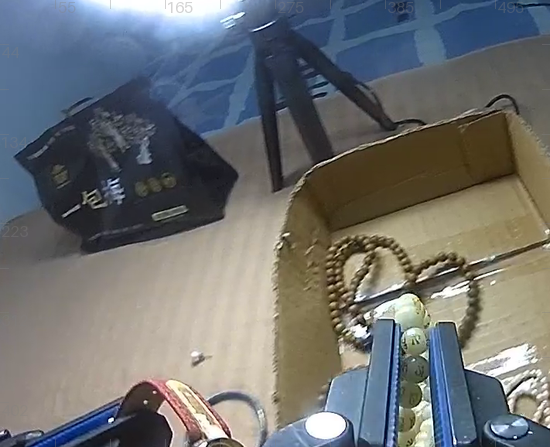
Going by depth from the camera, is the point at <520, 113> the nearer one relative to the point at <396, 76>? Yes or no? yes
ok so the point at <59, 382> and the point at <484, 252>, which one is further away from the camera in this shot the point at <59, 382>
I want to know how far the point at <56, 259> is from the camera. 622 mm
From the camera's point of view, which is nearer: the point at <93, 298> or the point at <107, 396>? the point at <107, 396>
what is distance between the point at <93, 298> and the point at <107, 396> 144 mm
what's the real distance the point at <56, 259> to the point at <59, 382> 223 mm
